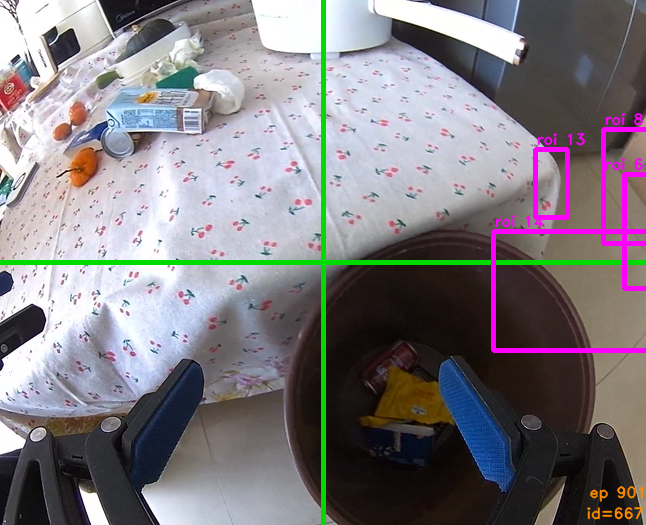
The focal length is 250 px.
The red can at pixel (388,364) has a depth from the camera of 41 cm.
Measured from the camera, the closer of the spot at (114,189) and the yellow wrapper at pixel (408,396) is the spot at (114,189).
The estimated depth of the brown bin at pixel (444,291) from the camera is 29 cm.
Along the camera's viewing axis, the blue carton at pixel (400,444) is 35 cm out.
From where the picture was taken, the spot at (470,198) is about 21 cm away.
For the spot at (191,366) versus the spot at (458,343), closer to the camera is the spot at (191,366).
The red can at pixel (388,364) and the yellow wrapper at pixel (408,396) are 6 cm apart.
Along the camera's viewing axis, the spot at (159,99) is 24 cm out.
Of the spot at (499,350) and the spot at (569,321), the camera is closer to the spot at (569,321).
